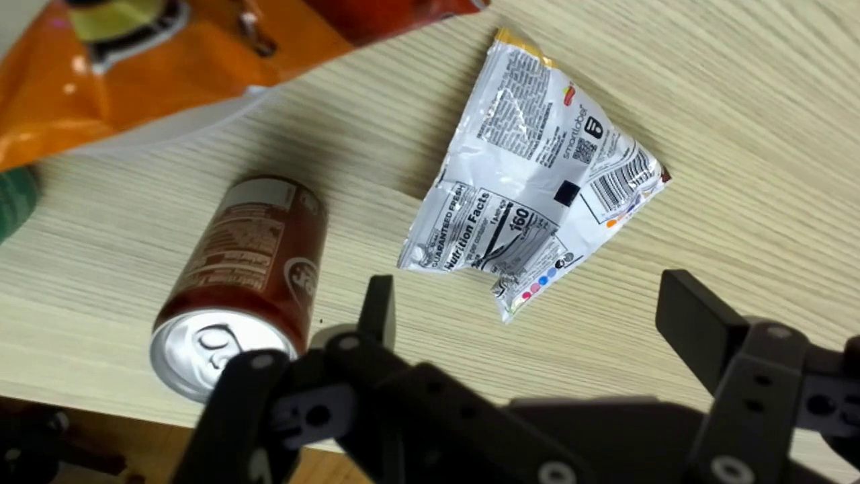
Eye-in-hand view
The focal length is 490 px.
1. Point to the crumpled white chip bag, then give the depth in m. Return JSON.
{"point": [537, 169], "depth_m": 0.243}
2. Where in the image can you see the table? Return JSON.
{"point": [772, 101]}
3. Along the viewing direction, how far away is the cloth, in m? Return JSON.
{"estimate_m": null}
